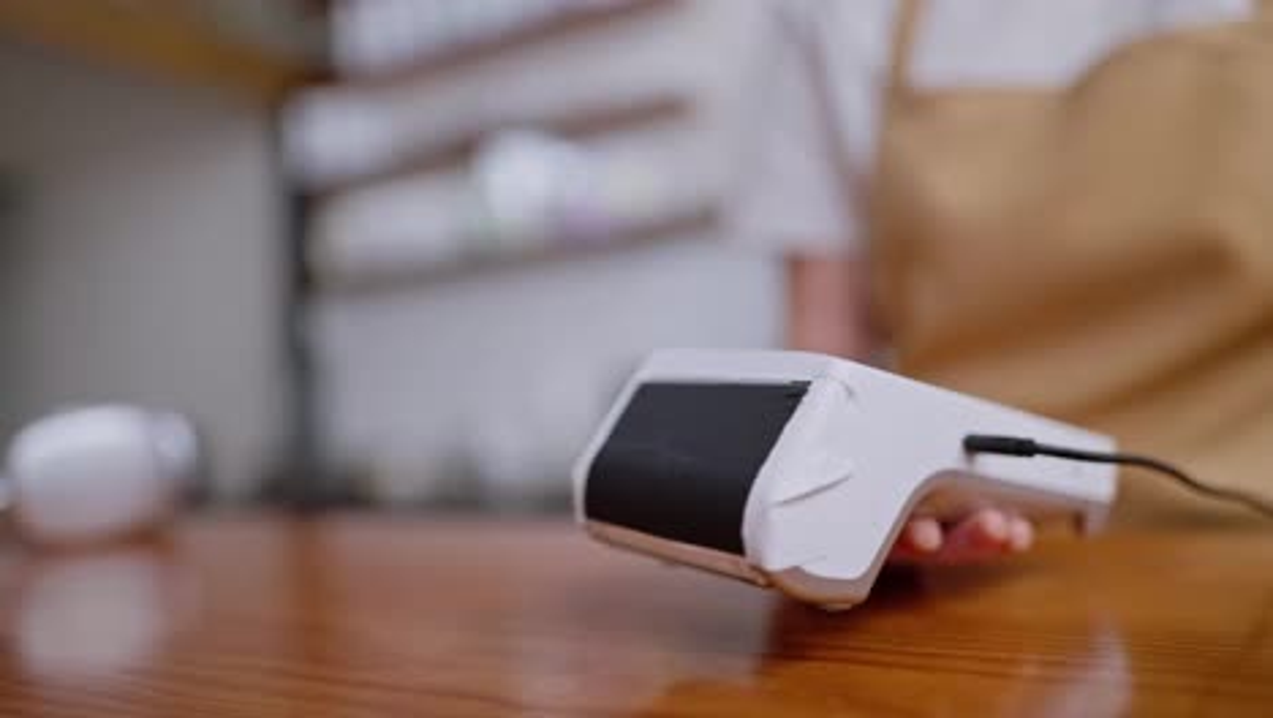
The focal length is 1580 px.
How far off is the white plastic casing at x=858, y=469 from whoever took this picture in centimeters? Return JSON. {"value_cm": 44}
